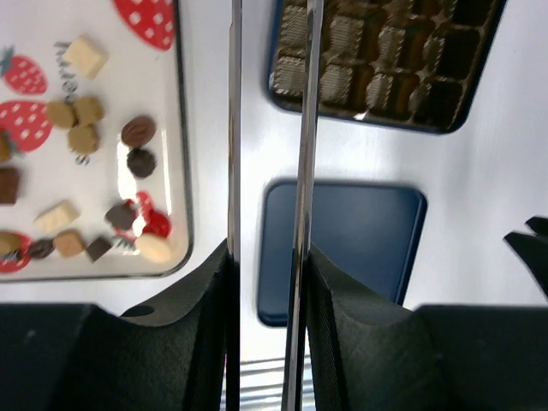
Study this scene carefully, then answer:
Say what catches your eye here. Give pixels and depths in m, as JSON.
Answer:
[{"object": "dark-blue box", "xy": [385, 60], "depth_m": 0.291}, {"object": "flat blue lid", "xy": [360, 241], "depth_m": 0.395}, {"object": "strawberry-printed tray", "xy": [181, 171], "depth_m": 0.340}]

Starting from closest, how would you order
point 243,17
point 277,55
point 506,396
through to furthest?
point 506,396 → point 277,55 → point 243,17

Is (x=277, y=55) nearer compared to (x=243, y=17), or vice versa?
(x=277, y=55)

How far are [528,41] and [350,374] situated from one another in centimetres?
41.8

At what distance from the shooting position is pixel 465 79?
29.3 centimetres

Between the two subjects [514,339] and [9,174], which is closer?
[514,339]

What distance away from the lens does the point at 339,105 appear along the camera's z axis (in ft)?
0.97

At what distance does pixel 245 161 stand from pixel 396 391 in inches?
12.40

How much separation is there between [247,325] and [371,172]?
238 mm

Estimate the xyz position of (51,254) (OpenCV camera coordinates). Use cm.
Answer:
(-23.6, 5.0, 35.2)

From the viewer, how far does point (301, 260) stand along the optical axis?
0.401 feet

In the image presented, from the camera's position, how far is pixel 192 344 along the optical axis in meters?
0.06

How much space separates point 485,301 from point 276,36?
0.43 meters

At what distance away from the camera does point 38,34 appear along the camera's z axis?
28.5 centimetres

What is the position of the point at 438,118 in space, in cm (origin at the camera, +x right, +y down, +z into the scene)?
(15.2, -8.2, 30.9)

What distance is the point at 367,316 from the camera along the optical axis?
0.225 feet

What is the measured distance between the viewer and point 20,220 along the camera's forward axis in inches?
13.31

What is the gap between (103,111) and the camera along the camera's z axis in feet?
1.02
